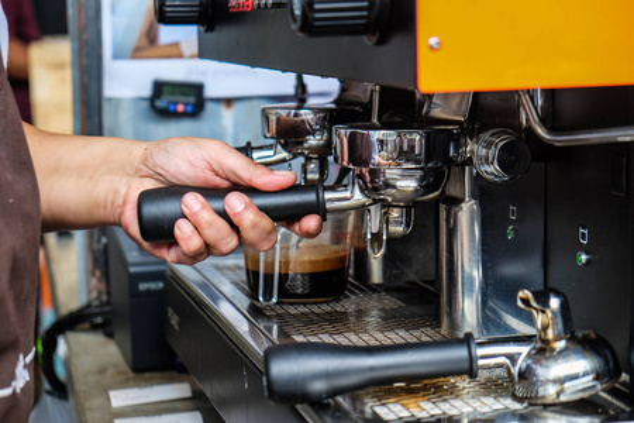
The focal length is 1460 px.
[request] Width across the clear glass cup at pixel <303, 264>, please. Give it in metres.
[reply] ~0.075 metres
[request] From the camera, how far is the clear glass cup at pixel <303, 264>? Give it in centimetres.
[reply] ~97.5 centimetres
